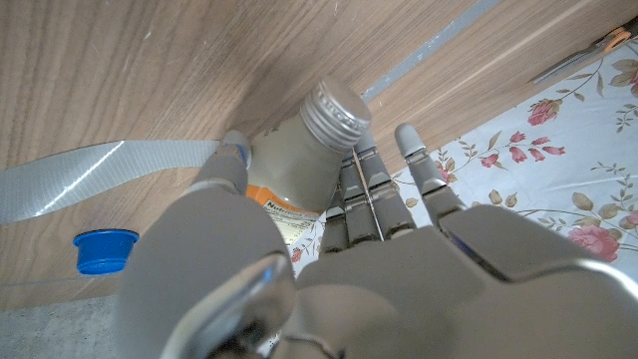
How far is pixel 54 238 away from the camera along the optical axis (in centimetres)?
33.0

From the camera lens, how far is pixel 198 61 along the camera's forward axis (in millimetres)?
176

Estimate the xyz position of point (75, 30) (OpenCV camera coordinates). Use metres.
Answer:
(-0.150, -0.089, 0.139)

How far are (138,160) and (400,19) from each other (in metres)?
0.295

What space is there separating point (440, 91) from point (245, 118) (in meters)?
0.254

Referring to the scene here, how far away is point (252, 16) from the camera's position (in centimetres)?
16.1

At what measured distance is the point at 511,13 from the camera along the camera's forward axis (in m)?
0.225

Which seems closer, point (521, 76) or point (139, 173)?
point (139, 173)

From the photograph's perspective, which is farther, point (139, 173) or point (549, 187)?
point (549, 187)

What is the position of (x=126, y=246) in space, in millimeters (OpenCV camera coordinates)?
(-311, 94, 367)

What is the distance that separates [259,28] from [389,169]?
1.204 feet

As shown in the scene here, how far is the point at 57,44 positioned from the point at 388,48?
25.3 cm

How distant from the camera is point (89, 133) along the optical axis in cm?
20.2

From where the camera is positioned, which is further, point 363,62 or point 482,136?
point 482,136

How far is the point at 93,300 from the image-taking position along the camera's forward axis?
653 mm

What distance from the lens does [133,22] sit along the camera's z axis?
144 millimetres

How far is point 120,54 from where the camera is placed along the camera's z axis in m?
0.157

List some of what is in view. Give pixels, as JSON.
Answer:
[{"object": "silver cap", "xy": [334, 111]}]
